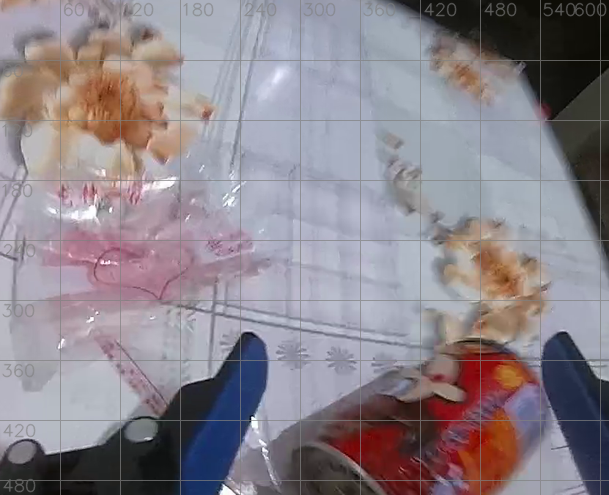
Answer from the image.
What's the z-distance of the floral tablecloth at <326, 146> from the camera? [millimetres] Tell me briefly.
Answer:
The floral tablecloth at <326, 146> sits about 279 mm away.
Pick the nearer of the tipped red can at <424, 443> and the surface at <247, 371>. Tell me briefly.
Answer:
Should be the surface at <247, 371>.
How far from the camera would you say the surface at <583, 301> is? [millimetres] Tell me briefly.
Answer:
323 mm from the camera.
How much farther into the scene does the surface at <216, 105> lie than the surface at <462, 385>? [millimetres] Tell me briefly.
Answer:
106 mm farther.
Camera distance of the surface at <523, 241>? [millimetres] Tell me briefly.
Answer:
The camera is 325 mm from the surface at <523, 241>.
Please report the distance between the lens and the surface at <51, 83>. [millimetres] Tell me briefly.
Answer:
About 201 mm from the camera.
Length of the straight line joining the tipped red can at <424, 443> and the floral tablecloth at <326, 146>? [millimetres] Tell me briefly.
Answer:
Estimated: 198 mm.
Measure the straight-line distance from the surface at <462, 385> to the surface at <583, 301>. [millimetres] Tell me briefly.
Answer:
That's roughly 248 mm.
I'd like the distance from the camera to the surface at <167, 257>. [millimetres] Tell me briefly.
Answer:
The camera is 194 mm from the surface at <167, 257>.
